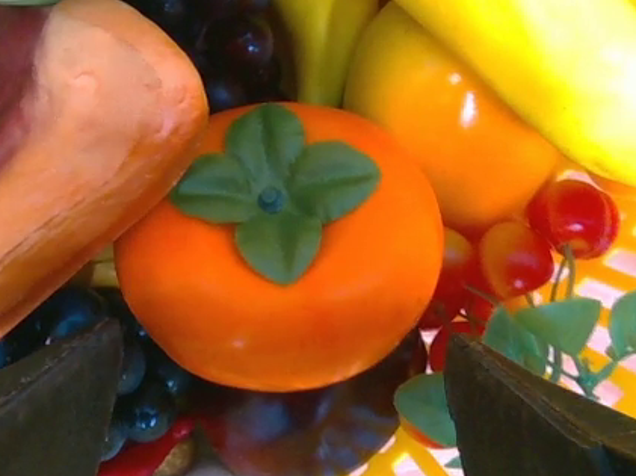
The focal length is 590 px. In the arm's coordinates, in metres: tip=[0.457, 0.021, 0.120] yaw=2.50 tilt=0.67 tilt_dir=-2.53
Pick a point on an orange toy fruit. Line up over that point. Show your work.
Orange toy fruit: pixel (284, 266)
Going straight down, the gripper lands at: (279, 338)
Offset right in the picture ≈ -0.001 m
Offset up in the picture ≈ 0.021 m
Picture right, in the arm's axes = (cos(yaw), sin(yaw)) = (cos(2.50), sin(2.50)) = (-0.801, 0.598)
Picture up, in the arm's axes = (-sin(yaw), cos(yaw)) = (-0.598, -0.801)
Move = offset right × picture right + offset up × picture up = -0.001 × (-0.801, 0.598) + 0.021 × (-0.598, -0.801) = (-0.012, -0.017) m
Target = tip + move = (0.457, 0.021) + (-0.012, -0.017) = (0.445, 0.004) m
Length of the move = √((-0.012)² + (-0.017)²) = 0.021 m
Already lined up (within 0.02 m)? 0.021 ≥ 0.02, so no
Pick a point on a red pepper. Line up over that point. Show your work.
Red pepper: pixel (120, 475)
Going straight down, the gripper lands at: (279, 338)
Offset right in the picture ≈ -0.042 m
Offset up in the picture ≈ -0.054 m
Picture right, in the arm's axes = (cos(yaw), sin(yaw)) = (cos(2.50), sin(2.50)) = (-0.801, 0.598)
Picture up, in the arm's axes = (-sin(yaw), cos(yaw)) = (-0.598, -0.801)
Move = offset right × picture right + offset up × picture up = -0.042 × (-0.801, 0.598) + (-0.054) × (-0.598, -0.801) = (0.066, 0.018) m
Target = tip + move = (0.457, 0.021) + (0.066, 0.018) = (0.523, 0.039) m
Length of the move = √(0.066² + 0.018²) = 0.068 m
Already lined up (within 0.02 m)? 0.068 ≥ 0.02, so no
